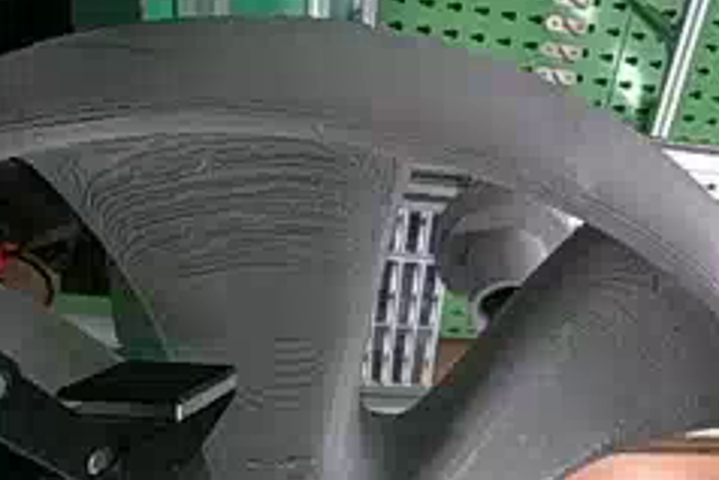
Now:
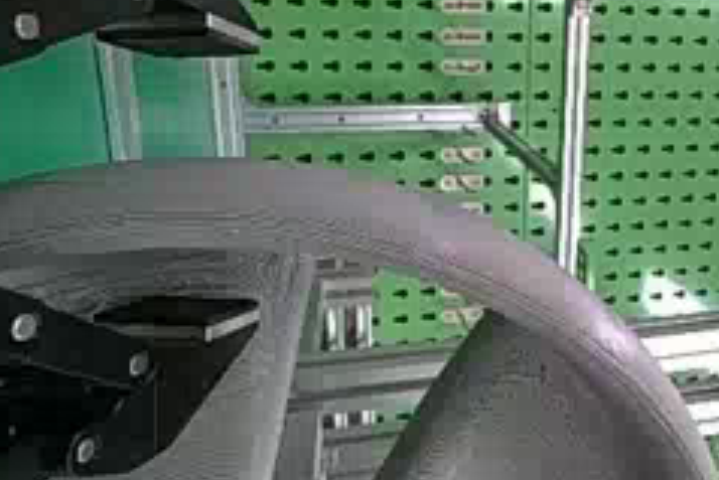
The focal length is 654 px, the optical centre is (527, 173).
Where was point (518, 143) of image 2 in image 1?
[638, 0]
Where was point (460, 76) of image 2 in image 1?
out of view
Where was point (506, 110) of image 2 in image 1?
out of view
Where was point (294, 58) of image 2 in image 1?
out of view
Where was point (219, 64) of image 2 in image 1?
out of view
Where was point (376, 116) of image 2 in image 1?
out of view
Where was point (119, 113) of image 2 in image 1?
out of view
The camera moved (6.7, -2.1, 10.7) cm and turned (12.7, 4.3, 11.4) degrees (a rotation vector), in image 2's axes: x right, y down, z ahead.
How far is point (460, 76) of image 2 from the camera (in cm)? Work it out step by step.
In image 1: out of view, so can't triangulate
Depth by eye ~ 110.2 cm
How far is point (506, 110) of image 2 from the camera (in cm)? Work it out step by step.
In image 1: out of view, so can't triangulate
Depth by eye ~ 112.1 cm
